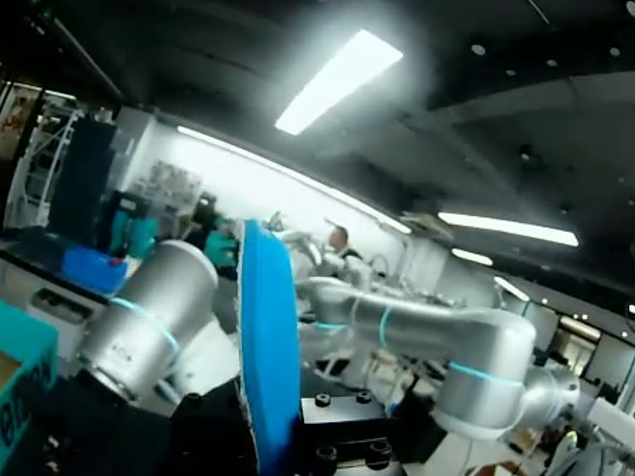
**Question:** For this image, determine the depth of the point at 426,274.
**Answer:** About 584 cm

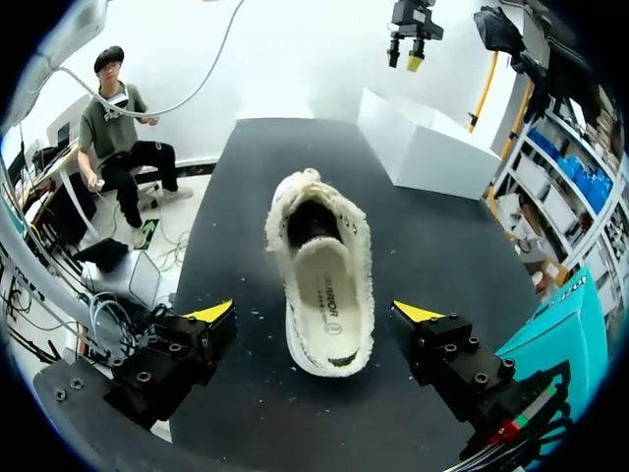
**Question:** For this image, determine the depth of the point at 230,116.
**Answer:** About 130 cm

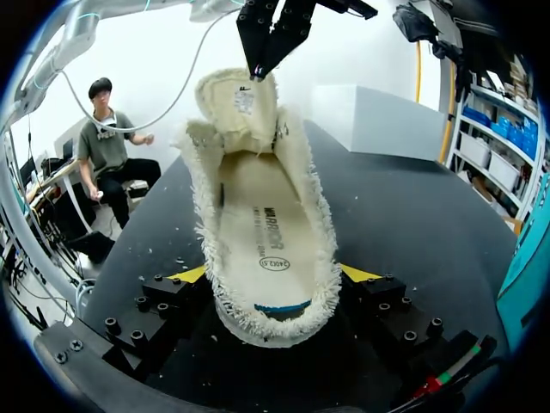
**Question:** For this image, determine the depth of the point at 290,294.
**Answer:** About 8 cm

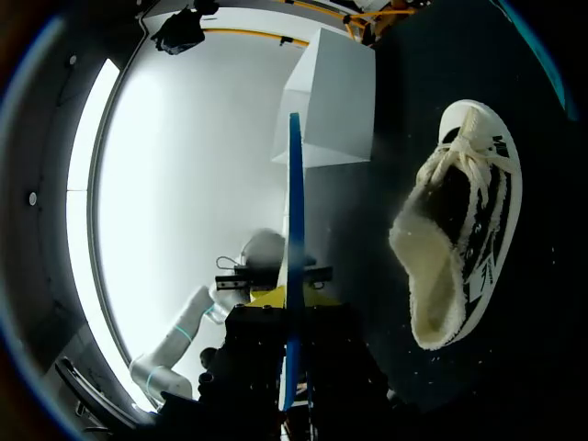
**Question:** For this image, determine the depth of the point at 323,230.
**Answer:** About 53 cm

